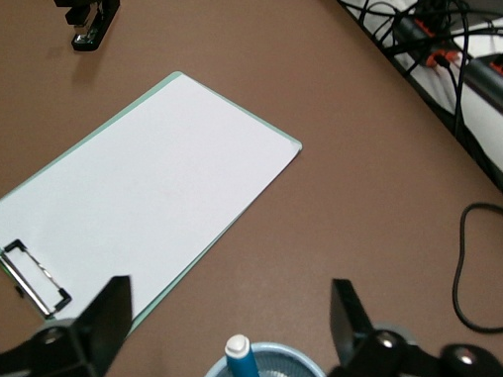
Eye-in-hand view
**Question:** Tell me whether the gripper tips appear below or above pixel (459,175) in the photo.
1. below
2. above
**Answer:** 1

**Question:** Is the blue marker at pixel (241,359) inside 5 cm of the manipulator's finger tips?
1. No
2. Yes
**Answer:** 1

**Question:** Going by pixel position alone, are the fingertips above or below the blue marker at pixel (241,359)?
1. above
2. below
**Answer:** 1

